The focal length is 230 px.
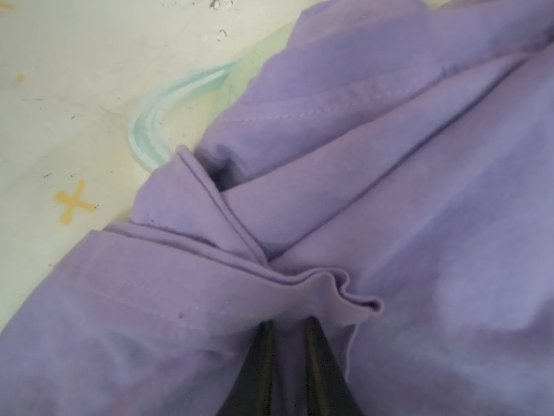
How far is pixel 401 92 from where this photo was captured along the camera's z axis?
7.6 cm

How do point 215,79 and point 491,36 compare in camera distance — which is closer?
point 491,36

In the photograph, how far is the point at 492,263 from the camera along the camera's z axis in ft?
0.239

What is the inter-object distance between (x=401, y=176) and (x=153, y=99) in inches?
5.55

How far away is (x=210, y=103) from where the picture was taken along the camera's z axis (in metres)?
0.138

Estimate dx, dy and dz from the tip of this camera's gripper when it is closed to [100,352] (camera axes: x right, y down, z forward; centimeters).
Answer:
(-7.6, 0.6, 0.5)

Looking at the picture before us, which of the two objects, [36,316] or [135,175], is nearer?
[36,316]

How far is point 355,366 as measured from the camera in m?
0.086

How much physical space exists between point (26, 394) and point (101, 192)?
0.285ft

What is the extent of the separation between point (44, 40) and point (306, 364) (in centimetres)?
22.4

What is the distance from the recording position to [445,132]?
0.073 meters

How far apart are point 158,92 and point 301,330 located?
14.3 cm

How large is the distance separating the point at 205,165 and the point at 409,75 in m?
0.085

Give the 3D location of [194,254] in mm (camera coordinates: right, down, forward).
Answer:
(-30, 16, 88)

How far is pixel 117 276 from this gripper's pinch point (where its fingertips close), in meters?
0.071

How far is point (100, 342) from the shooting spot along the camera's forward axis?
0.328ft

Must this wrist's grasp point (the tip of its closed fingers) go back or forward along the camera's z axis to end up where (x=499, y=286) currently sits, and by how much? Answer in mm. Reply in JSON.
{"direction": "back", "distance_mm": 23}

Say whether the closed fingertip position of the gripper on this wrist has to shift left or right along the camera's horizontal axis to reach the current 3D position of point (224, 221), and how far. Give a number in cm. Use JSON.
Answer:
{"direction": "left", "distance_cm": 2.4}

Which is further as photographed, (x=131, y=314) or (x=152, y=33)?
(x=152, y=33)

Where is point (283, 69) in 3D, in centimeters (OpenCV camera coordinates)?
(0.3, -4.7, 8.4)

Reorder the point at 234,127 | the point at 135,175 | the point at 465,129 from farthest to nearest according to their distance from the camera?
the point at 135,175 > the point at 234,127 > the point at 465,129

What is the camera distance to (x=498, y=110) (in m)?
0.067

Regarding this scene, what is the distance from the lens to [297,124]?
8.5 centimetres

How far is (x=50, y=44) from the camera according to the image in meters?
0.150

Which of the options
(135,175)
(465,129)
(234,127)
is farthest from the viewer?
(135,175)

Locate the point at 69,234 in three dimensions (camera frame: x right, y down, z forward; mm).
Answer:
(-113, 14, 136)

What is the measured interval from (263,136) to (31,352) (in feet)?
0.433
